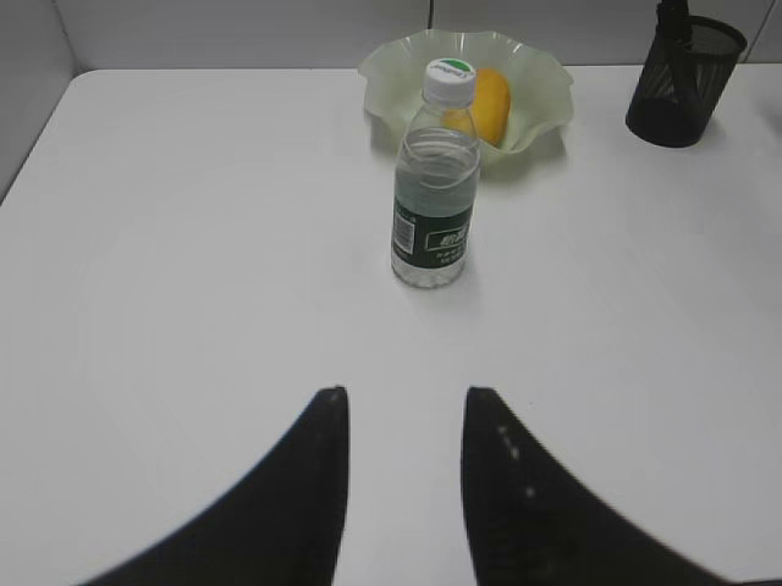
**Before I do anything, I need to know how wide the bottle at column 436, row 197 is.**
5.6 cm

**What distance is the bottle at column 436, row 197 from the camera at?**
40.1 cm

